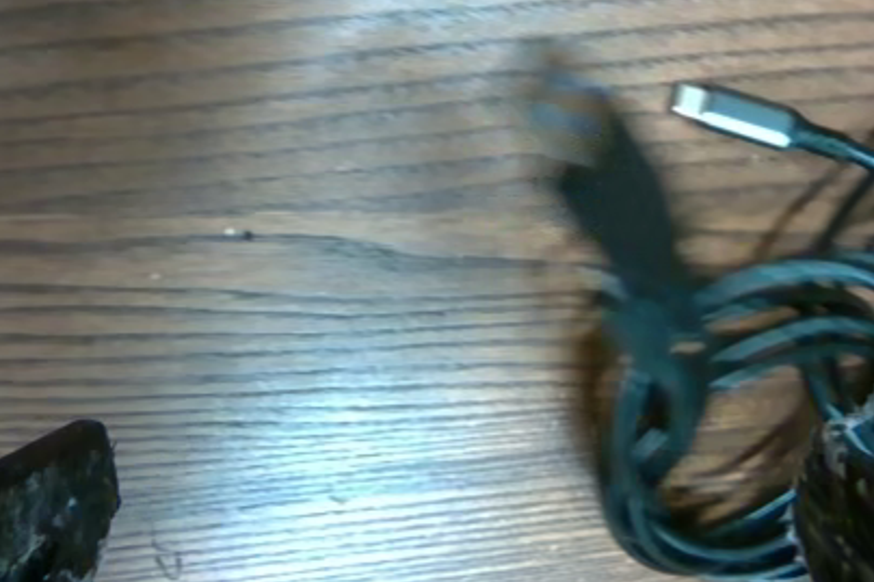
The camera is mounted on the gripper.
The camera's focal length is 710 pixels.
**Question:** quick check: the small connector at (730,111) left or right of the tool tip
**Answer:** right

**Question:** How far in front of the end effector tip, along its axis, is the small connector at (730,111) (cm)? A rough figure will do.
**Answer:** 10 cm

